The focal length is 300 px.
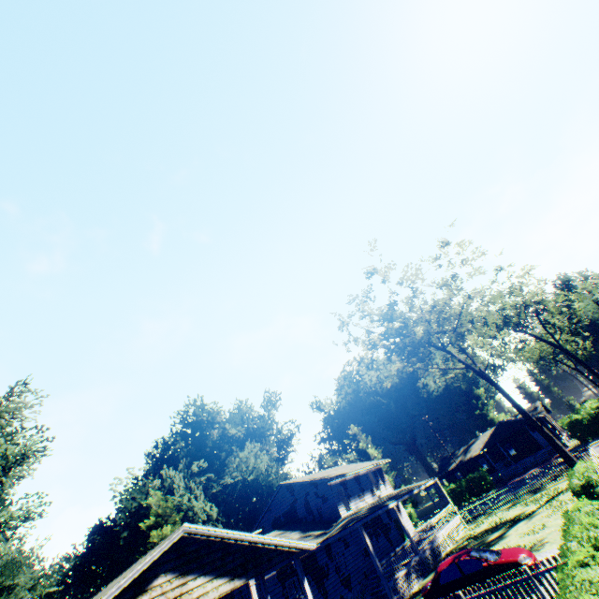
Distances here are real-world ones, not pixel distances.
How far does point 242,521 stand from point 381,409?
40.9 meters

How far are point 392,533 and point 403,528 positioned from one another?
7769mm

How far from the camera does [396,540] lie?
91.5 ft

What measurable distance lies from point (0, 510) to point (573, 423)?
65.0m

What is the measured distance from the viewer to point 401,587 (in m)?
18.5

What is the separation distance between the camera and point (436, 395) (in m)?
72.7

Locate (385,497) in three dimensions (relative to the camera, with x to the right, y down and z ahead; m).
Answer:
(8.14, 18.82, 28.47)

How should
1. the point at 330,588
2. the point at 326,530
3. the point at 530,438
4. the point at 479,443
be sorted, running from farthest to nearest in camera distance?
the point at 479,443 → the point at 530,438 → the point at 326,530 → the point at 330,588

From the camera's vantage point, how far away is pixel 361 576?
22875mm

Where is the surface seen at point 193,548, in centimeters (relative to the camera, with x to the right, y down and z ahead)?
(-373, 876, 1052)

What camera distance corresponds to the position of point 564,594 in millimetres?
6375

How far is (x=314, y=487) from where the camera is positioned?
28.0m

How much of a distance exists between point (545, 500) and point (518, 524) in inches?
156

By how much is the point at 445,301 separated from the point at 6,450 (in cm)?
4364

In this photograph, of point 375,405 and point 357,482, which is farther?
point 375,405

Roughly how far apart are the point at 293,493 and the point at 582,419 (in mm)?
37578

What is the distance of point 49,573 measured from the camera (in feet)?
182

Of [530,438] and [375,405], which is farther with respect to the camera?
[375,405]

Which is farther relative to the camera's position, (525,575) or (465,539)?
(465,539)

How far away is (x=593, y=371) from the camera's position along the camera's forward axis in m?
46.0

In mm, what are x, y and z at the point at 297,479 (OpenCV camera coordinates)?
(-235, 18084, 30062)

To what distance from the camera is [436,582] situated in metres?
12.9

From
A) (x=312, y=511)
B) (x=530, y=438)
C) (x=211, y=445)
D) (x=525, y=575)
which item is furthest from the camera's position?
(x=530, y=438)
